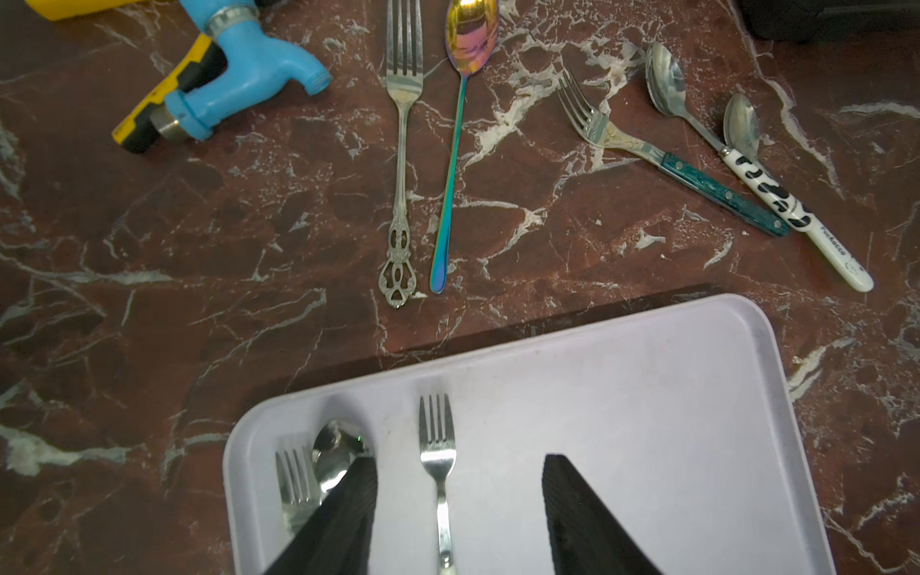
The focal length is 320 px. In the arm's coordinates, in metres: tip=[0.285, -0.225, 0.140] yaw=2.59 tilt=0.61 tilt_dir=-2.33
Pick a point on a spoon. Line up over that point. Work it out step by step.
Spoon: at (471, 30)
Going straight down, the gripper lands at: (433, 389)
Error right in the image ≈ 0.023 m
Error up in the image ≈ 0.231 m
Image right, in the arm's axes = (cos(yaw), sin(yaw)) = (cos(2.59), sin(2.59)) = (-0.852, 0.524)
Image up, in the arm's axes = (-sin(yaw), cos(yaw)) = (-0.524, -0.852)
Move = error right × image right + error up × image up = 0.023 × (-0.852, 0.524) + 0.231 × (-0.524, -0.852) = (-0.141, -0.185) m
Goal = tip + move = (0.285, -0.225) + (-0.141, -0.185) = (0.144, -0.410) m
Distance to move = √((-0.141)² + (-0.185)²) = 0.233 m
Lined up to begin with (within 0.02 m)? 0.233 ≥ 0.02, so no
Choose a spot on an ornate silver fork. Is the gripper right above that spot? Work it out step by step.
Ornate silver fork: at (404, 52)
Going straight down, the gripper lands at: (433, 389)
Error right in the image ≈ -0.024 m
Error up in the image ≈ 0.231 m
Image right, in the arm's axes = (cos(yaw), sin(yaw)) = (cos(2.59), sin(2.59)) = (-0.852, 0.524)
Image up, in the arm's axes = (-sin(yaw), cos(yaw)) = (-0.524, -0.852)
Move = error right × image right + error up × image up = -0.024 × (-0.852, 0.524) + 0.231 × (-0.524, -0.852) = (-0.101, -0.209) m
Goal = tip + move = (0.285, -0.225) + (-0.101, -0.209) = (0.184, -0.434) m
Distance to move = √((-0.101)² + (-0.209)²) = 0.232 m
Lined up (within 0.02 m)? 0.232 ≥ 0.02, so no
